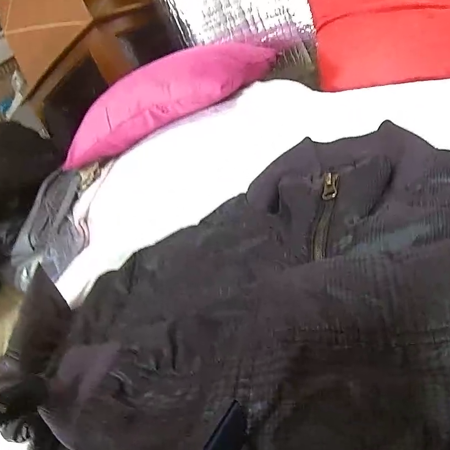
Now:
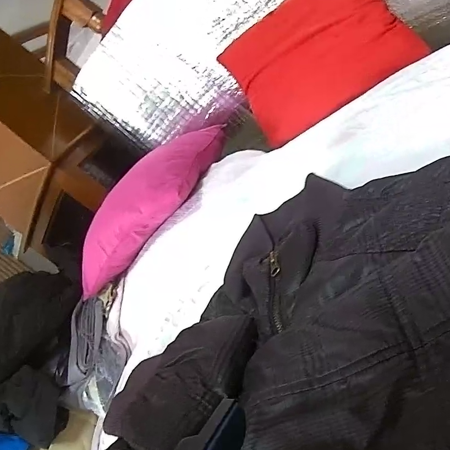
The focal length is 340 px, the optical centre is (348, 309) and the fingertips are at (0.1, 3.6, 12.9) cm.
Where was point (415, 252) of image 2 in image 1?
out of view
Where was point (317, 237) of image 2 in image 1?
[392, 179]
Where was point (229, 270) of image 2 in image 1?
[260, 179]
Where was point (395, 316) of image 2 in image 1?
out of view
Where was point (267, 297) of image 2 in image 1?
[310, 217]
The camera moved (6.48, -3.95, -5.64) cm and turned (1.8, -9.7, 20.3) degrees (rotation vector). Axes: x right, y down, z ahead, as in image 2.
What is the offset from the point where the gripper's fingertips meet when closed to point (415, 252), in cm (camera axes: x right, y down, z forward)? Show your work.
Same point in image 1: out of view, so can't triangulate
Depth ≈ 20.0 cm
Right of the camera = (x - centre x) * depth / focal length = (415 - 348) * 20.0 / 340 = 3.9 cm
Down from the camera = (y - centre y) * depth / focal length = (252 - 309) * 20.0 / 340 = -3.4 cm
From the fingertips = (right, down, depth) - fingertips = (3.9, -3.4, 20.0) - (0.1, 3.6, 12.9) = (3.8, -7.0, 7.1) cm
If I closed now, would that point be between the fingertips? no
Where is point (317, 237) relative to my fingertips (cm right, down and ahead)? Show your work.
Same point in image 1: (392, 179)
Lens distortion: small
With the camera's turn undone = (392, 179) rotated by (-1.8, 9.7, -20.3) degrees = (403, 170)
Shift in x = 403 - 317 = 86 px
Pixels from centre = 403 - 348 = 55 px
Depth = (focal length * move right - pixels from centre * move ahead) / shift = (340 * 6.48 - 55 * (-5.64)) / 86 = (2203.2 - (-310.2)) / 86 = 2513.4 / 86 = 29.2 cm
Right of the camera = (x - centre x) * depth / focal length = (317 - 348) * 29.2 / 340 = -2.7 cm
Down from the camera = (y - centre y) * depth / focal length = (237 - 309) * 29.2 / 340 = -6.2 cm
From the fingertips = (right, down, depth) - fingertips = (-2.7, -6.2, 29.2) - (0.1, 3.6, 12.9) = (-2.8, -9.8, 16.3) cm
If I closed now, would that point be between the fingertips? no
